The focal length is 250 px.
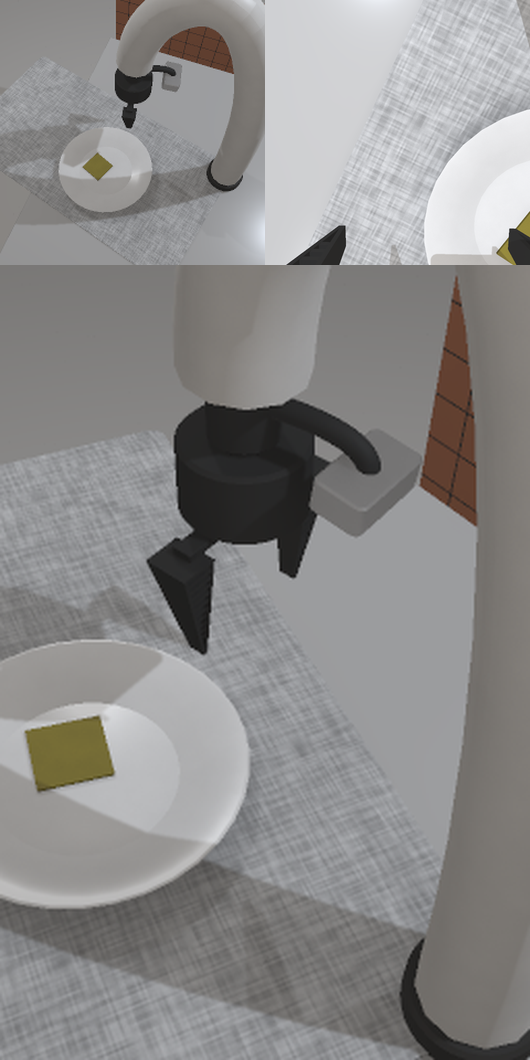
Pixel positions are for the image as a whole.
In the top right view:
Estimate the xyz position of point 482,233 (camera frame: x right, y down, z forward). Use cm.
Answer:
(8.4, 10.0, 24.9)

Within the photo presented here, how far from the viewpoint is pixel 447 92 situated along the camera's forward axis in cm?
23.7

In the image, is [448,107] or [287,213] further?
[287,213]

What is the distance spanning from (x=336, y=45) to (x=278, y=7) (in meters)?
0.065

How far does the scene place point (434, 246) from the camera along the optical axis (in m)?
0.239

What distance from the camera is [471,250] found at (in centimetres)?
24.9

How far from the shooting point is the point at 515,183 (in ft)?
0.787

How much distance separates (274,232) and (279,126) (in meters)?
0.114

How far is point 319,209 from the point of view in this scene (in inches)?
10.42

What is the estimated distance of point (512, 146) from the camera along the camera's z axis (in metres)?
0.228

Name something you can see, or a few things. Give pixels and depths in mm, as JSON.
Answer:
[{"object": "plate", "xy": [505, 186], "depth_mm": 241}]

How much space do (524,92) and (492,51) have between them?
4.8 cm

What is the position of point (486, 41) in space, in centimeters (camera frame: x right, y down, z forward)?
(8.0, -8.2, 22.9)

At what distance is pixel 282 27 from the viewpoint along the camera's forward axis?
24.2cm

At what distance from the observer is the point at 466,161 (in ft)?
0.746

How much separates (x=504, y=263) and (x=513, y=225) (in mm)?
40
